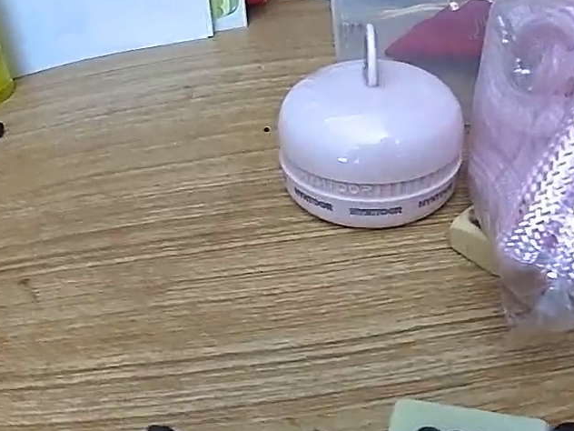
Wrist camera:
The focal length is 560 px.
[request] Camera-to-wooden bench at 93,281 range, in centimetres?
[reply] 16.3 centimeters
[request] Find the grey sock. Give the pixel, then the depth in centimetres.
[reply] grey sock not found
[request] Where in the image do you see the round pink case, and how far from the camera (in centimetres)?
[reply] 371,148, 15.9 centimeters
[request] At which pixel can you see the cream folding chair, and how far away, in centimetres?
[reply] not in frame
